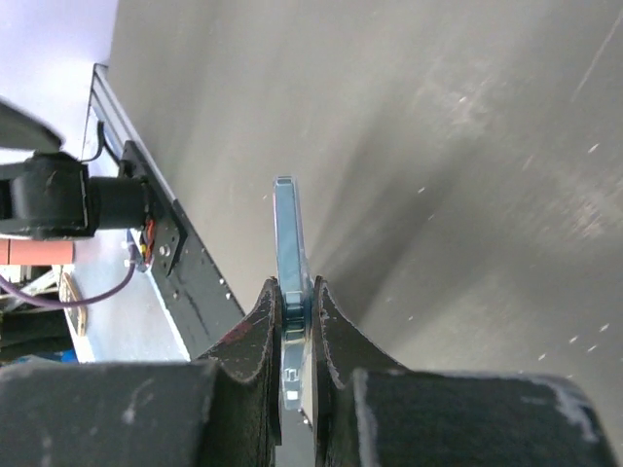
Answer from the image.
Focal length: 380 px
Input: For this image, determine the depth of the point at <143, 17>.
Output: Depth: 0.469 metres.
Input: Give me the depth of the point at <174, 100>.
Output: 0.421 metres.
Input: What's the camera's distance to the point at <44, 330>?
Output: Approximately 2.562 metres.
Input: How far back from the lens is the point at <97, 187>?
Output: Looks like 0.419 metres.
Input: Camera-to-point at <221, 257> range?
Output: About 0.368 metres from the camera.
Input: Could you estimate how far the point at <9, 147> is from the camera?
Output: About 0.181 metres from the camera.
